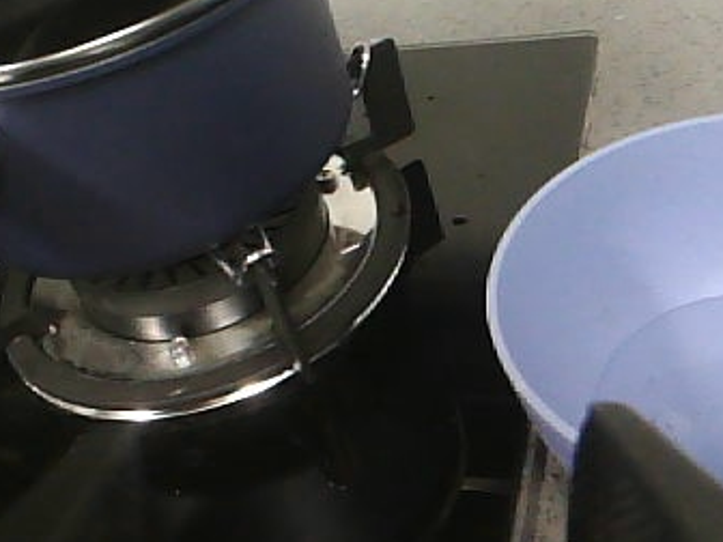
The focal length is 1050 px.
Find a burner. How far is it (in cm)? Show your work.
Position in the image: (196, 334)
Opposite edges: (24, 380), (407, 235)
Size in pixels = sqrt((407 - 24)**2 + (380 - 235)**2) = 410 px
True size ~ 16.1 cm
Distance from the camera = focal length * true size / size in pixels = 1050 * 16.1 / 410 = 41.2 cm
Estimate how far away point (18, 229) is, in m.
0.351
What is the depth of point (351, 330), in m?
0.395
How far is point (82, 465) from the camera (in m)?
0.100
